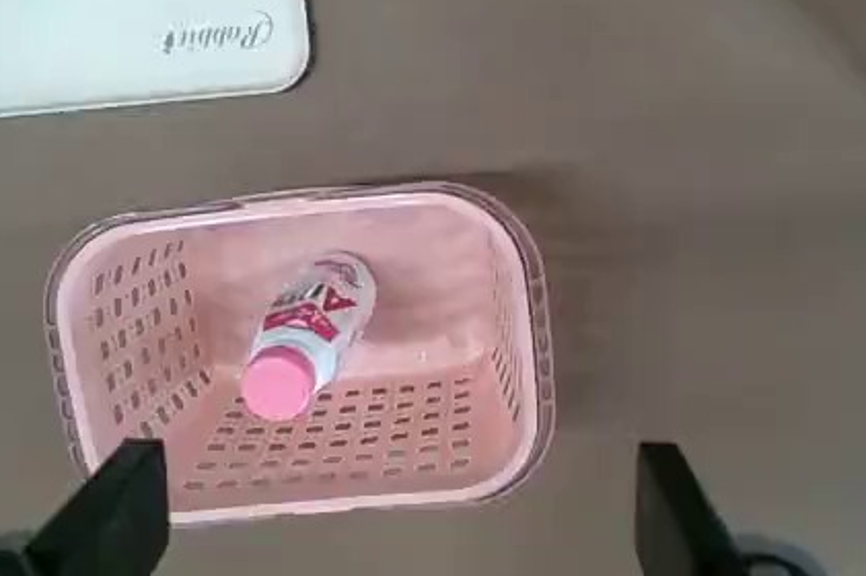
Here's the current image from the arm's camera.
> How much is the width of the cap? No need to be exact.
I'd estimate 4 cm.
> I'd like to know the width of the pink basket. No need to be exact.
Maybe 20 cm.
> Give an estimate of the overall length of the pink basket. No need to be exact.
I make the pink basket about 30 cm.
> At what distance from the camera does the pink basket appear? No need to be exact.
Somewhere near 59 cm.
